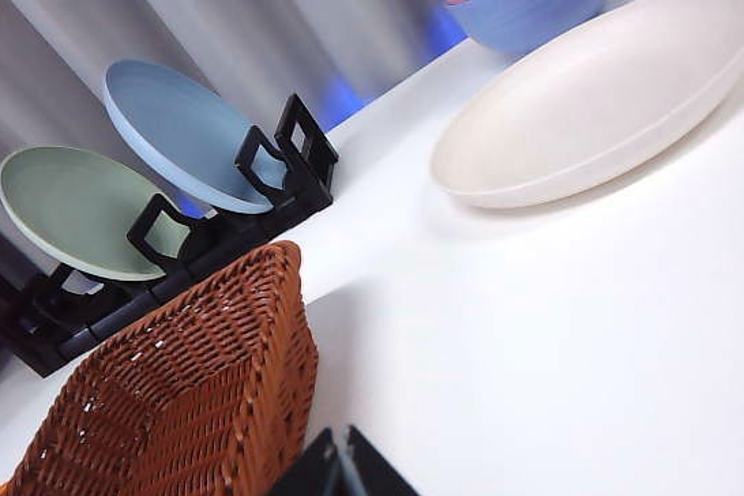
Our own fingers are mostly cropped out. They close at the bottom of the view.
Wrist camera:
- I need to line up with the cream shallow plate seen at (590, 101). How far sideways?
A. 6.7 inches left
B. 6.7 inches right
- B. 6.7 inches right
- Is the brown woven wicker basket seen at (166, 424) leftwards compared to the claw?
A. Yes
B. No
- A. Yes
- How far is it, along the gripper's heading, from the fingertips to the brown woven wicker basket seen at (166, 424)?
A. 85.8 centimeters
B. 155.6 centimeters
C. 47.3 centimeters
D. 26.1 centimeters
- D. 26.1 centimeters
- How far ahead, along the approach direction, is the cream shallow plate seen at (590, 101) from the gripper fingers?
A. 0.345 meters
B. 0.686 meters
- A. 0.345 meters
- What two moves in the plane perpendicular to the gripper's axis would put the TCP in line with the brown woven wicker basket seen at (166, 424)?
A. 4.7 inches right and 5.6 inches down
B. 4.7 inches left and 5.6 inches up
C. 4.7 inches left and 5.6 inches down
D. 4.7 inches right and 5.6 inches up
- C. 4.7 inches left and 5.6 inches down
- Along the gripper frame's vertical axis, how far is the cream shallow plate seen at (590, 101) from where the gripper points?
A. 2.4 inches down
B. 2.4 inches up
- B. 2.4 inches up
